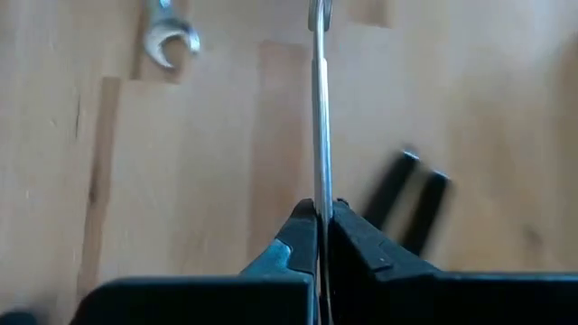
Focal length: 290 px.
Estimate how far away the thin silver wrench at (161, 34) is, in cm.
17.4
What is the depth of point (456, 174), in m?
0.202
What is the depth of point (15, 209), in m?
0.151
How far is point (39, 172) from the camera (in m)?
0.155
